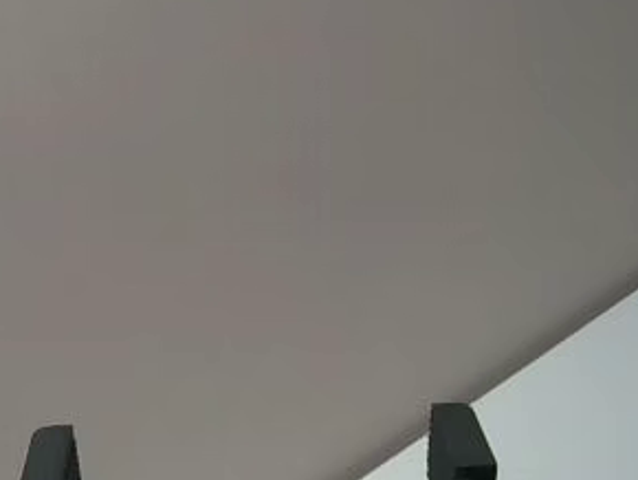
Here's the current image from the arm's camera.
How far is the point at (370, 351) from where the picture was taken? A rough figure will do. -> Around 434 millimeters.
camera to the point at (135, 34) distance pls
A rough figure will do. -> Around 326 millimeters.
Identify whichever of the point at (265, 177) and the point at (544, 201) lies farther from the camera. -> The point at (544, 201).
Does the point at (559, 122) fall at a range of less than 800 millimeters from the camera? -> Yes.
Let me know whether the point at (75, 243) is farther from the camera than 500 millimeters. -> No.
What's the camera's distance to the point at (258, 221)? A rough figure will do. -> Around 379 millimeters.
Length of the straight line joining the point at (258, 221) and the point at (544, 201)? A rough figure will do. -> Around 186 millimeters.
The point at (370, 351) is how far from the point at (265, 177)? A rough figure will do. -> Around 110 millimeters.
